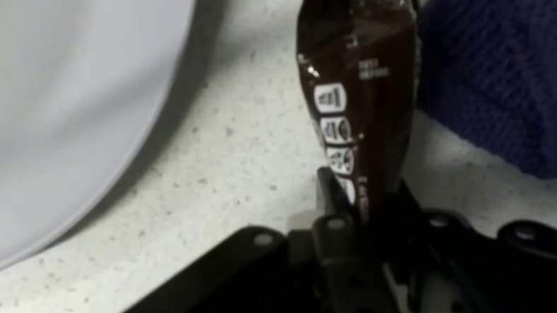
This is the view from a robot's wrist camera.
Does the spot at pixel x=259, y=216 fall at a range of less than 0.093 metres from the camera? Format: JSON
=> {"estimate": false}
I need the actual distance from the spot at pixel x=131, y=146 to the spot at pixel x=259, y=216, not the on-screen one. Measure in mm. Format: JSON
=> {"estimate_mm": 54}
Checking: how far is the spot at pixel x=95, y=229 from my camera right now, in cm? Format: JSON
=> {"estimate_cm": 18.7}
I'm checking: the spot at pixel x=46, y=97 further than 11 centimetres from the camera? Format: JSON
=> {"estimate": true}
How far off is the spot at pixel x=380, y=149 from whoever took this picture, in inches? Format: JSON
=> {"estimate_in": 5.1}
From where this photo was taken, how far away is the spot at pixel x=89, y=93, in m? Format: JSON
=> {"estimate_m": 0.158}
